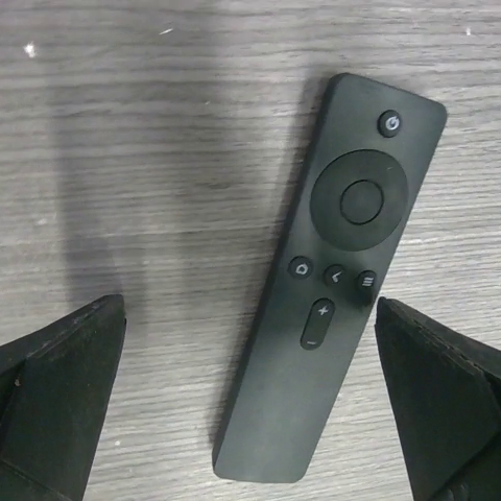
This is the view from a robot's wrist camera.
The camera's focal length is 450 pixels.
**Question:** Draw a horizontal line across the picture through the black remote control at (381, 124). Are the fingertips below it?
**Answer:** Yes.

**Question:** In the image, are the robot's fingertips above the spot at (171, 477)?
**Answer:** Yes.

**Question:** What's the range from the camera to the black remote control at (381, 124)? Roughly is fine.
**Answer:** 13 cm.

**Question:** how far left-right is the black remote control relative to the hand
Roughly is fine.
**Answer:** Right by 4 cm.

